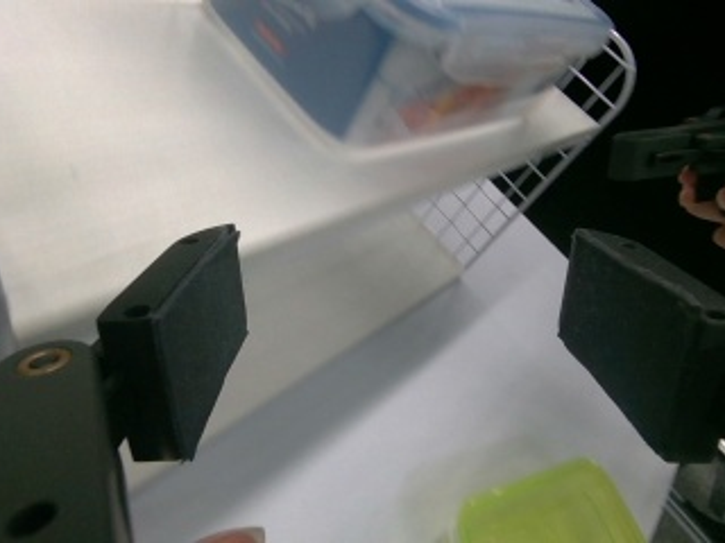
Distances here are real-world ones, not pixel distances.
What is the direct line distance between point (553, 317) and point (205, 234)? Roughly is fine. 51 cm
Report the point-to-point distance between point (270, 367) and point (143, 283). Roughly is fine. 27 cm
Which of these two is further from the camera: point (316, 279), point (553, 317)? point (553, 317)
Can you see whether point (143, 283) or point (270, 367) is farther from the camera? point (270, 367)
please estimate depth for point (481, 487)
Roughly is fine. 37 cm
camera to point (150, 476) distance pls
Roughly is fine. 28 cm
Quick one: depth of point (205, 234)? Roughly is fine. 10 cm
